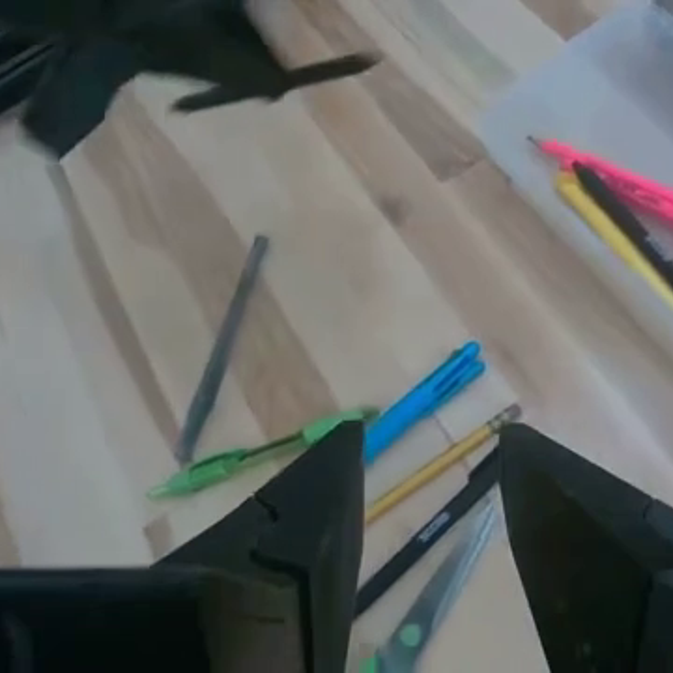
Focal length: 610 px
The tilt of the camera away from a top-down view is 25°.
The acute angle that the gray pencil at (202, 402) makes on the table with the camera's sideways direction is 73°.
